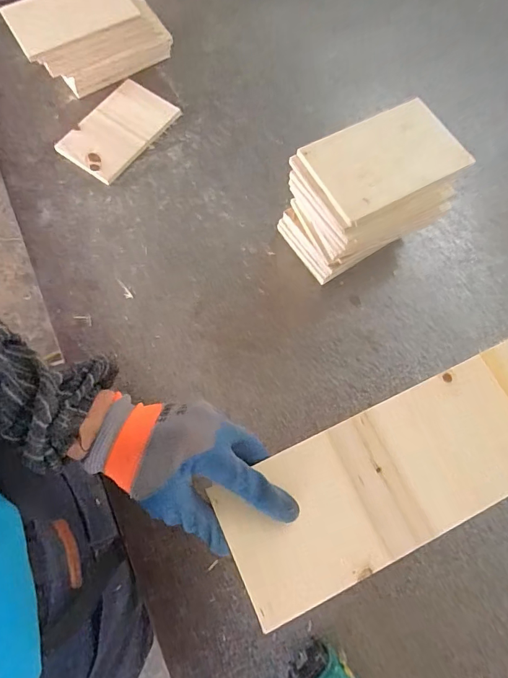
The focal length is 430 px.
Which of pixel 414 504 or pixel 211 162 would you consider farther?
pixel 211 162

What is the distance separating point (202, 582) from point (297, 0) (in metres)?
1.070

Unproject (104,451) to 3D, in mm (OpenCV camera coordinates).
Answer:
(-125, 94, 356)

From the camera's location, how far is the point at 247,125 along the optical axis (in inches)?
29.02

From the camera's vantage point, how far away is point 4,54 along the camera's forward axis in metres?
0.767

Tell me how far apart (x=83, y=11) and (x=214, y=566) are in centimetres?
81.5

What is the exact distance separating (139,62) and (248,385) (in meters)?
0.586

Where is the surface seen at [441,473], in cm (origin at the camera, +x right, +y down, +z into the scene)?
(16.3, 11.7, 37.1)

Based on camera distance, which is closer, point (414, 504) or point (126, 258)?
point (414, 504)

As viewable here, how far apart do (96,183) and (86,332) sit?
0.805 ft

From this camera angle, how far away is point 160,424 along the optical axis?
1.134 ft

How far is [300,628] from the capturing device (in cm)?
49.7

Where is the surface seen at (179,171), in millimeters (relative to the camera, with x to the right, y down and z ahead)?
(-121, -272, 691)

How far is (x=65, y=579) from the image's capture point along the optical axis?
1.173ft

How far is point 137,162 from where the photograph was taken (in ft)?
2.282

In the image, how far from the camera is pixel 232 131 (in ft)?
2.370

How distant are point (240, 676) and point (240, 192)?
2.130 feet

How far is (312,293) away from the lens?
64.0 cm

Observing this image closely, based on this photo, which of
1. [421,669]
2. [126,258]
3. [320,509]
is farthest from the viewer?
[126,258]

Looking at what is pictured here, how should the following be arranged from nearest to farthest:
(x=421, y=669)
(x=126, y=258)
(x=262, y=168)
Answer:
1. (x=421, y=669)
2. (x=126, y=258)
3. (x=262, y=168)

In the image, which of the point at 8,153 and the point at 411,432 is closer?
the point at 411,432

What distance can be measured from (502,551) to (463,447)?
0.254 meters

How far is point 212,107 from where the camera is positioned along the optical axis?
74.6 cm
